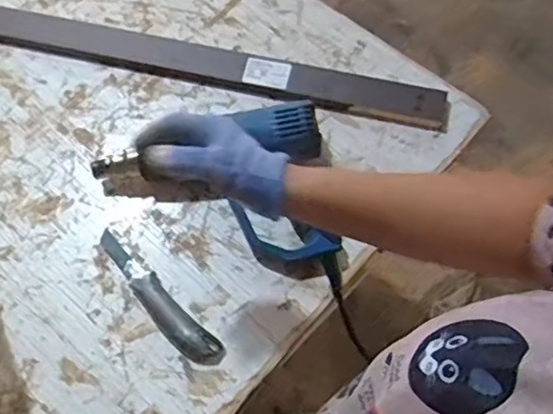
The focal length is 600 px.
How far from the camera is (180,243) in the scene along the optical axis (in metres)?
0.738

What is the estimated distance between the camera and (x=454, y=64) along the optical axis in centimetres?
161.0

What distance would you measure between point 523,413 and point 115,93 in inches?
26.67

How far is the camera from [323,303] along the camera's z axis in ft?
2.343

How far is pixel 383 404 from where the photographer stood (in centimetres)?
34.9

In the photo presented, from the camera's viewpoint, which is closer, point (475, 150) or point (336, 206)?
point (336, 206)

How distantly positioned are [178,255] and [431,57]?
116.5 cm

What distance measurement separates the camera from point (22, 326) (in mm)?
694

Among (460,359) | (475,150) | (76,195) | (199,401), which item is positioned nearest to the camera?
(460,359)

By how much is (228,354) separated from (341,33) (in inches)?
18.31

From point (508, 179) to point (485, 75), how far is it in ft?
3.859

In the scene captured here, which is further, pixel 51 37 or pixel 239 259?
pixel 51 37

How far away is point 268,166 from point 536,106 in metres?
1.314

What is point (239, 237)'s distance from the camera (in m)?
0.741

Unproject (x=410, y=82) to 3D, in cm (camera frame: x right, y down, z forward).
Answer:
(17.9, -16.7, 81.3)

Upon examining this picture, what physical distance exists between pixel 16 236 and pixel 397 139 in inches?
19.76

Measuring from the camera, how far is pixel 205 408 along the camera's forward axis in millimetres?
666

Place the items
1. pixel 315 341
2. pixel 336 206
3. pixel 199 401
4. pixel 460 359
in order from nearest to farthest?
pixel 460 359, pixel 336 206, pixel 199 401, pixel 315 341

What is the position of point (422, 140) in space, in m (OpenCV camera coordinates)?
(0.189, -0.087, 0.792)

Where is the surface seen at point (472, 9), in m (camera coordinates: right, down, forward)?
(0.552, -0.557, 1.721)

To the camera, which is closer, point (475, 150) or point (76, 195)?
point (76, 195)

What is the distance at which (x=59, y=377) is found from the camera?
0.671 m

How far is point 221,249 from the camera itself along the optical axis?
735 mm
